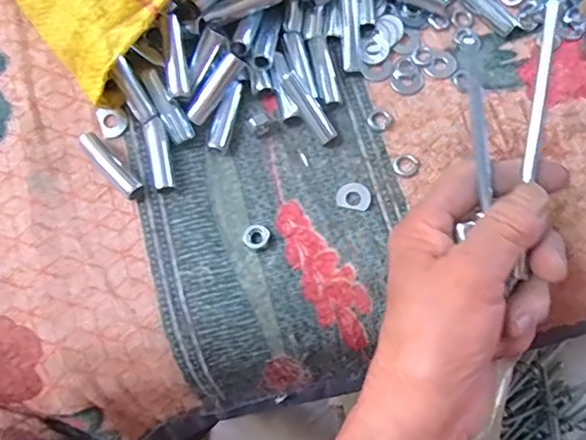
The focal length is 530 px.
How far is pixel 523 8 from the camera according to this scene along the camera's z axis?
32.1cm

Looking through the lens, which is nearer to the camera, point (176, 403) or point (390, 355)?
point (390, 355)

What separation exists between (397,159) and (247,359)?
137 millimetres

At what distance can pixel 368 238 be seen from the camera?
0.284 meters

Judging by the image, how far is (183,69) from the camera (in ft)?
0.928

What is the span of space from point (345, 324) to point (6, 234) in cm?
18.2

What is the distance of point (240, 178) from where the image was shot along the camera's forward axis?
0.966 ft

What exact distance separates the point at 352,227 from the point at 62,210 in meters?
0.154

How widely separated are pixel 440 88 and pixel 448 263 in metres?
0.133

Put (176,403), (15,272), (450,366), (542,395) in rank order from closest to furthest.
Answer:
(450,366), (15,272), (176,403), (542,395)

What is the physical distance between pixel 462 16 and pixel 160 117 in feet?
0.623

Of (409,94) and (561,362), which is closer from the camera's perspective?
(409,94)

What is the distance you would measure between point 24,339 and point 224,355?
0.326 feet

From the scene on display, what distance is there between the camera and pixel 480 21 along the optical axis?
32.3 cm

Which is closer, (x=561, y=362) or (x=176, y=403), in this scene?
(x=176, y=403)

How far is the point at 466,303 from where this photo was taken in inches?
8.18

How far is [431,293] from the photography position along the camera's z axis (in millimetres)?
215

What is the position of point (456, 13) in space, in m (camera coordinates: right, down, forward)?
(0.099, -0.125, 0.322)

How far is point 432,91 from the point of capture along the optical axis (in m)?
0.309

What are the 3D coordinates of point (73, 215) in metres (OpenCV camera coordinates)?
(-0.116, -0.003, 0.280)

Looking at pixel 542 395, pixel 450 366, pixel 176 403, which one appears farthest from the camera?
pixel 542 395

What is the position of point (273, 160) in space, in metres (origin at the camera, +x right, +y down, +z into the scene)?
(-0.011, -0.033, 0.297)

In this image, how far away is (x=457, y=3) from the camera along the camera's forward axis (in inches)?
12.71
